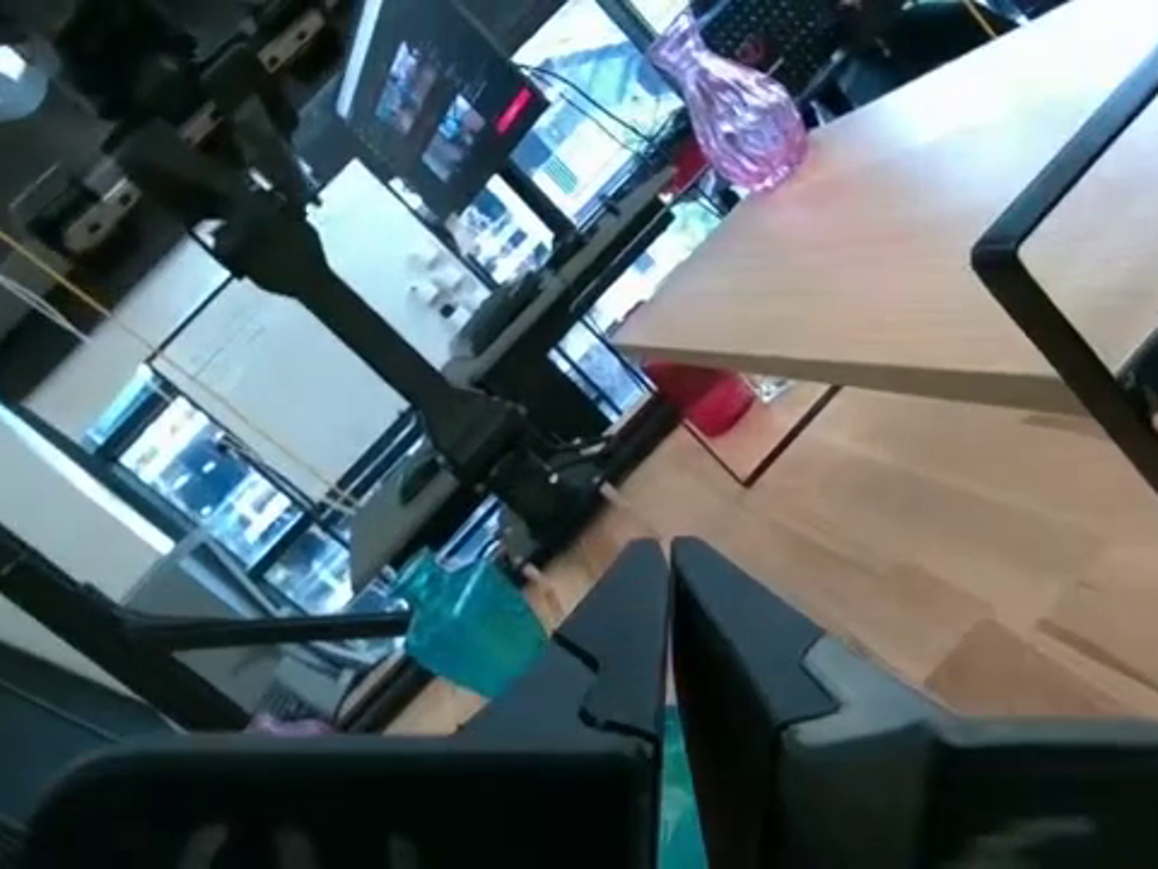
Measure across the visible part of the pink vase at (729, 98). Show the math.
Real span ≈ 4.9 cm
Endpoints: (693, 123), (765, 75)
Span in pixels = sqrt((765 - 693)^2 + (123 - 75)^2) = 87 px
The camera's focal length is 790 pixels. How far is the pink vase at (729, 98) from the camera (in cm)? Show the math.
Depth = focal length * real span / span in pixels = 790 * 4.9 / 87 = 44.5 cm
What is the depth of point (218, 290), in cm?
317.7
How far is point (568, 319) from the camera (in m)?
1.165
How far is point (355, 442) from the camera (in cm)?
339.9
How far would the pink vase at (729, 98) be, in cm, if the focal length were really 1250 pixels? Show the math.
Depth = focal length * real span / span in pixels = 1250 * 4.9 / 87 = 70.4 cm
